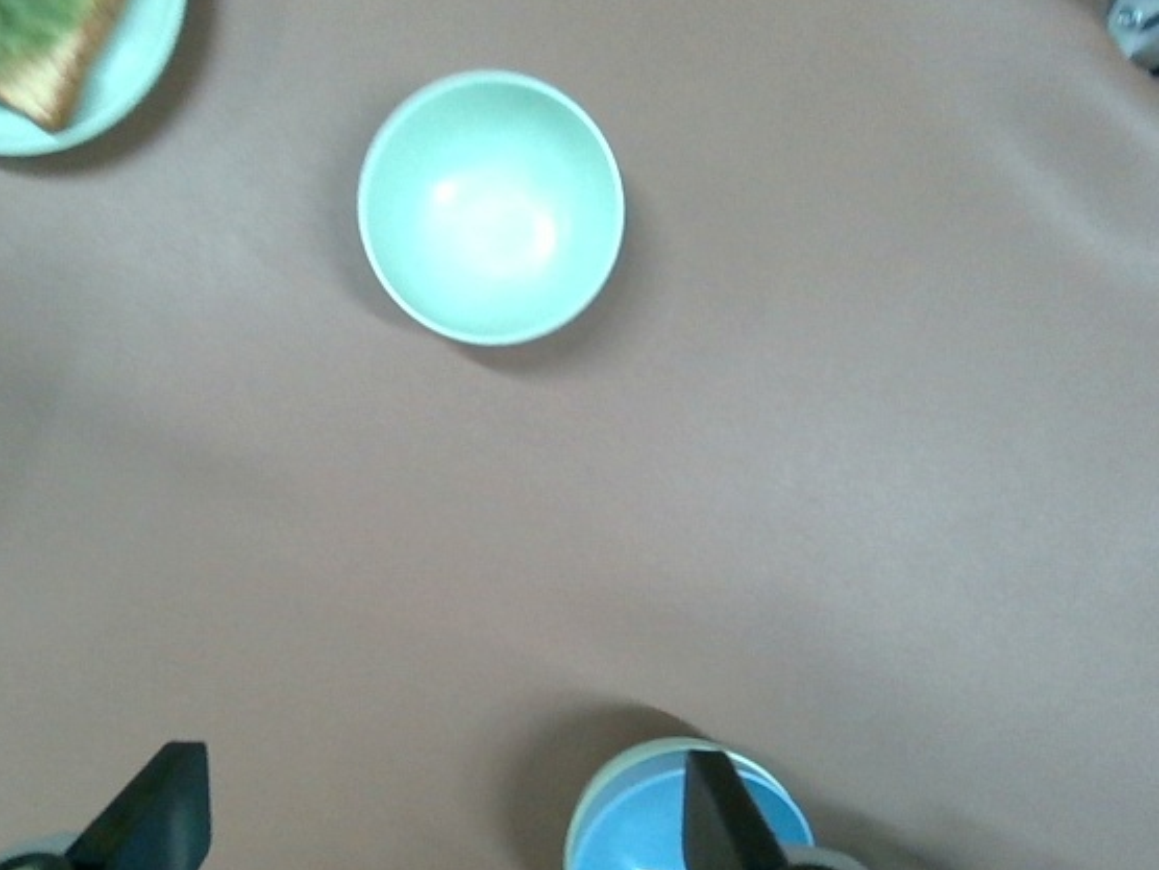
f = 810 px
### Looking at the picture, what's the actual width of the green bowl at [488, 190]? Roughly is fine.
About 13cm across.

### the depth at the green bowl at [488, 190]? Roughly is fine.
The depth is 45cm.

